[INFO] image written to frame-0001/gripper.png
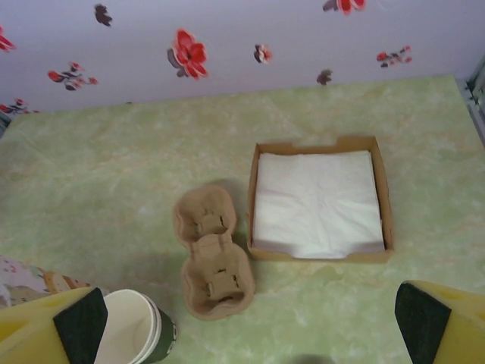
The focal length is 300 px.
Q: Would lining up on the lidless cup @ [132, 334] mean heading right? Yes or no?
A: No.
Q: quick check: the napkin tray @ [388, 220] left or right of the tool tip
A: Right.
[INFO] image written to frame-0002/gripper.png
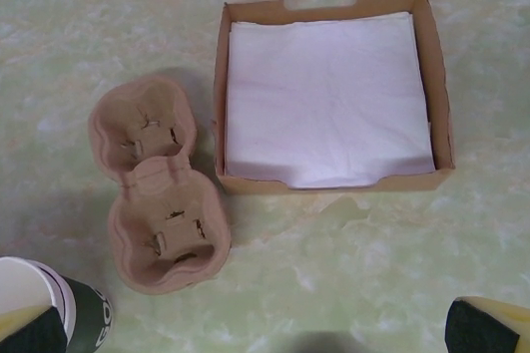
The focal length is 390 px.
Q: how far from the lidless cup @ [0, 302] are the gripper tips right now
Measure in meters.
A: 0.27 metres.
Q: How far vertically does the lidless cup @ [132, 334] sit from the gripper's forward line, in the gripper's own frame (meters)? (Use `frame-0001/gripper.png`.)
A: 0.31 metres down.
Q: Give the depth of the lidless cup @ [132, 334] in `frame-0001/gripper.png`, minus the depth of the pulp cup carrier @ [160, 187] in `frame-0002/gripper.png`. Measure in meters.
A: 0.07 metres.
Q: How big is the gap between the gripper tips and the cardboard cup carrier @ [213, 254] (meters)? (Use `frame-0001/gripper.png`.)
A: 0.37 metres.
